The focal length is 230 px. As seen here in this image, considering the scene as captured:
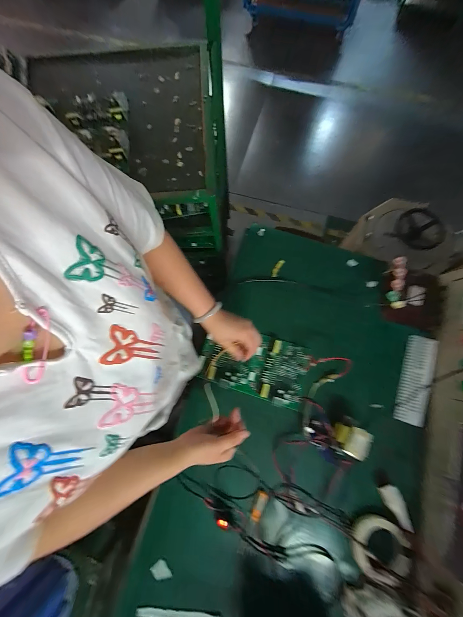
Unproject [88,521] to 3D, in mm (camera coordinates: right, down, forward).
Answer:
(-197, 293, 322)

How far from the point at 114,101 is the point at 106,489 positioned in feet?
2.762

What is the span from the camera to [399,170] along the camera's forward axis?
64.74 inches

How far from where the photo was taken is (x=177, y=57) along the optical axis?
2.212 feet

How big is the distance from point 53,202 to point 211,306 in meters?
0.302

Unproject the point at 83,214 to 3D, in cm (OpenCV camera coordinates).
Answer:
(-13.0, -8.3, 20.7)

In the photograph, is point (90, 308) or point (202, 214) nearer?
point (90, 308)

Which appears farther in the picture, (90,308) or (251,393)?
(251,393)

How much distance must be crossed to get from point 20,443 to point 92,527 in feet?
0.803

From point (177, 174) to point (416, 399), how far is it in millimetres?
769

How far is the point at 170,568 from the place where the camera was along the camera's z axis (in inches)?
18.72

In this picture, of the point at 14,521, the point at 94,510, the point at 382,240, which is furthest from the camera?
the point at 382,240

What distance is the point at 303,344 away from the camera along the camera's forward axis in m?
0.605

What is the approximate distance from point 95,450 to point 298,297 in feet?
1.782

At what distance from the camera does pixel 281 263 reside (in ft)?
2.170

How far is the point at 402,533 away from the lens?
453 millimetres

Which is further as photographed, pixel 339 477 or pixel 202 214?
pixel 202 214

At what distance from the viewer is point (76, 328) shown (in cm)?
20.7

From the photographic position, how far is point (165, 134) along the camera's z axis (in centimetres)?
59.5

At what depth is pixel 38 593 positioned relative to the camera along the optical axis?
1.313 feet

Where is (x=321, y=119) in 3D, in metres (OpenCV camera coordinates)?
(0.679, -1.432, 1.775)

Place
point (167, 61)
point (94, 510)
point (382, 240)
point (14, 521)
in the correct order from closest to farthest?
1. point (14, 521)
2. point (94, 510)
3. point (167, 61)
4. point (382, 240)

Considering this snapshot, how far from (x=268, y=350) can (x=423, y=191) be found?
5.839 feet
